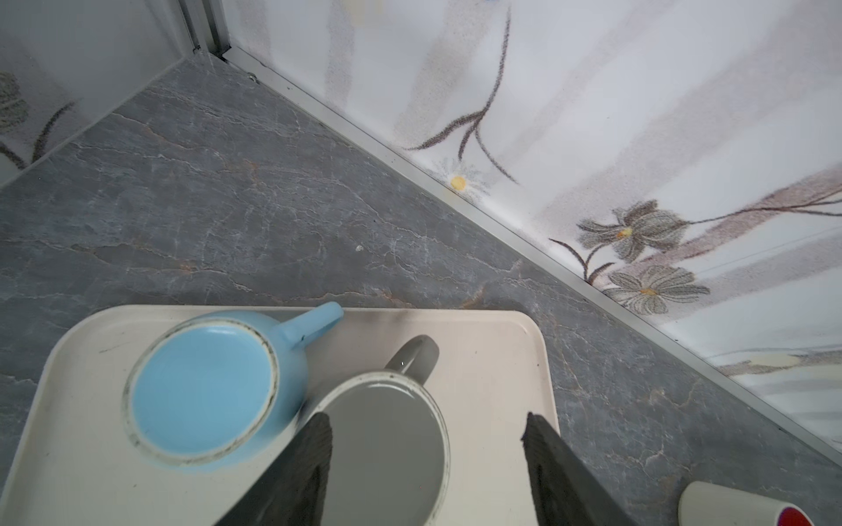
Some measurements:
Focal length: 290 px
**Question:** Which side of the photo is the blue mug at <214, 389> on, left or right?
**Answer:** left

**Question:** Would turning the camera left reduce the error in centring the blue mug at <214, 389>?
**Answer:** yes

